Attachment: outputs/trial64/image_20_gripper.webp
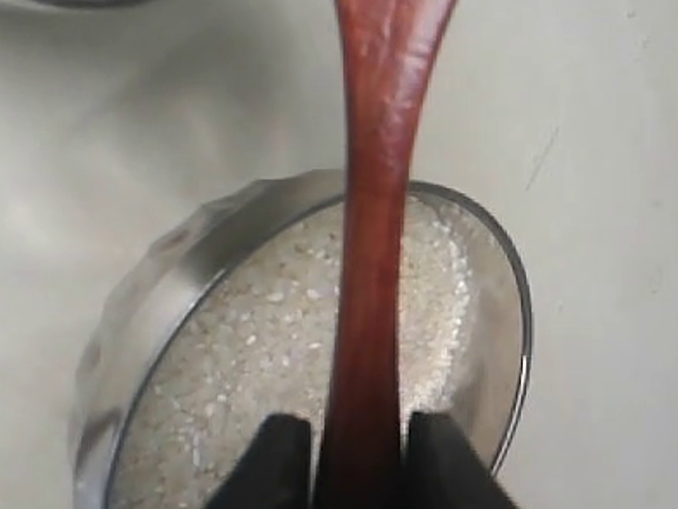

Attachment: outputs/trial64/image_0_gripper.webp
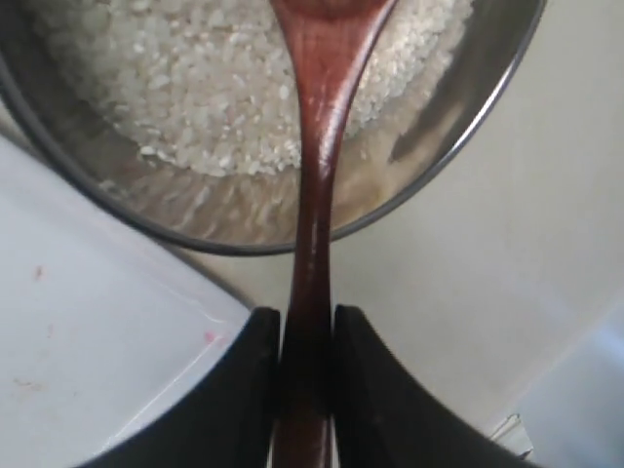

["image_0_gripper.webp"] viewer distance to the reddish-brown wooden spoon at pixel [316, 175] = 10 centimetres
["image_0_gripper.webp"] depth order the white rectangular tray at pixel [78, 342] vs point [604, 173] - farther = point [604, 173]
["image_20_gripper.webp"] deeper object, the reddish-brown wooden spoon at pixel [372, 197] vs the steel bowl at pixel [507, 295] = the steel bowl
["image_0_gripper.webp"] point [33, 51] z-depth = 10 centimetres
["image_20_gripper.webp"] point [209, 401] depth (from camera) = 22 centimetres
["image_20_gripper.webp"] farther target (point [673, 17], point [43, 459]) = point [673, 17]
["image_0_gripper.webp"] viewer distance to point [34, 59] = 10 centimetres
